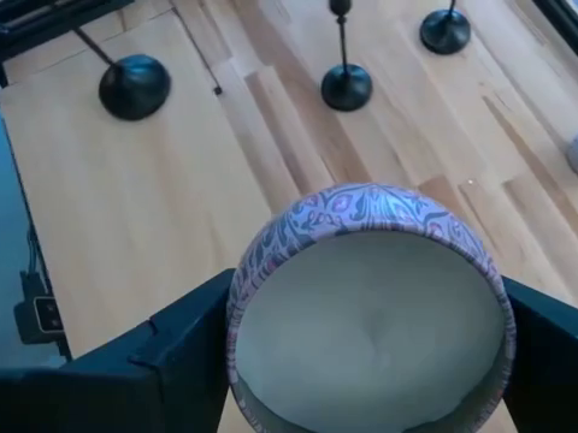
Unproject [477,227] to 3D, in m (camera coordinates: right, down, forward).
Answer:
(0.227, 0.014, 0.447)

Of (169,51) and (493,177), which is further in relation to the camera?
(493,177)

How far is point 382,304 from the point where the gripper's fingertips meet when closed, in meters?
0.023

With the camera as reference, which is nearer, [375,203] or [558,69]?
[375,203]

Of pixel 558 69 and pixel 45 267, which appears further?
pixel 558 69

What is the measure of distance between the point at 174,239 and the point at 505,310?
0.308 m

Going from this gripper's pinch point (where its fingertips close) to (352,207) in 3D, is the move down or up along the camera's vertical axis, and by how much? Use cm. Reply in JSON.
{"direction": "up", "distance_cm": 2.0}

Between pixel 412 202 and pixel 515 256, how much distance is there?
43.2cm

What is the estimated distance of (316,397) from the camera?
0.090 m

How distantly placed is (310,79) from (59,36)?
28.9 cm

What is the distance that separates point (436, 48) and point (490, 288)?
1.718 ft

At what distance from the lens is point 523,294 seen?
0.082m

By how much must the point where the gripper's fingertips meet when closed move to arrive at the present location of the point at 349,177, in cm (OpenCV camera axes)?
(5.7, -6.8, 38.4)

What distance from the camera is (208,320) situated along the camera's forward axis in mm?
80

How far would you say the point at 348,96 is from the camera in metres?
0.508

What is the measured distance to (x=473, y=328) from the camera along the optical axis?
8.2 centimetres

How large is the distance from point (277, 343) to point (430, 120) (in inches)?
18.57

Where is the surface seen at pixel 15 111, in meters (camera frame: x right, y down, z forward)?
(-0.272, -0.105, 0.414)

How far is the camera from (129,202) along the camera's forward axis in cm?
36.5

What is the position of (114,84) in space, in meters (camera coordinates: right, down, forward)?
(-0.161, -0.123, 0.377)

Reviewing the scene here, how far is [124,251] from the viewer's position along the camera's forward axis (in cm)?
35.4

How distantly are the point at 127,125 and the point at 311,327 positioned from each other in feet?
1.173

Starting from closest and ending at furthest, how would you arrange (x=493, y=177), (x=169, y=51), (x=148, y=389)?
(x=148, y=389)
(x=169, y=51)
(x=493, y=177)

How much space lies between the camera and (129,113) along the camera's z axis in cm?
38.2

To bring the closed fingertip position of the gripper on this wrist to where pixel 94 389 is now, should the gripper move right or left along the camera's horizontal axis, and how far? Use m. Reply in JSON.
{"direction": "left", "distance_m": 0.044}

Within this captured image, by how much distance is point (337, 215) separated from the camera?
2.95 inches

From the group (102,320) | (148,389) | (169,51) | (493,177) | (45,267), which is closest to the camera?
(148,389)
